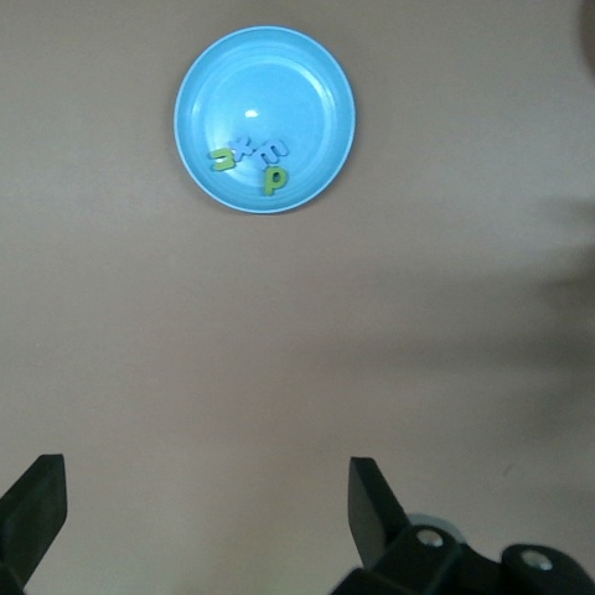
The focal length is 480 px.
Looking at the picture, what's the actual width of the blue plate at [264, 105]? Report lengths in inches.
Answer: Around 7.9 inches across.
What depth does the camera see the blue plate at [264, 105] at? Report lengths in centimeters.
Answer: Its depth is about 54.7 centimeters.
